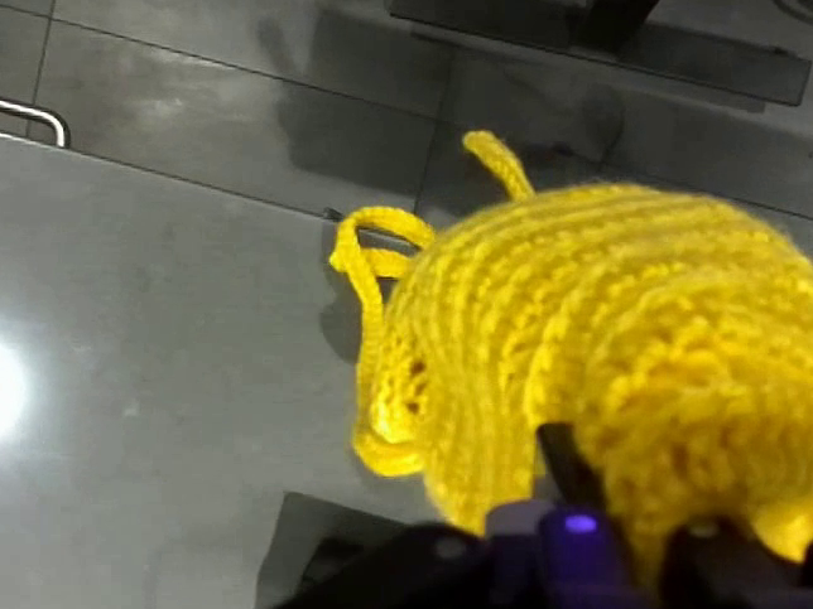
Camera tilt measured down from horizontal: 86 degrees
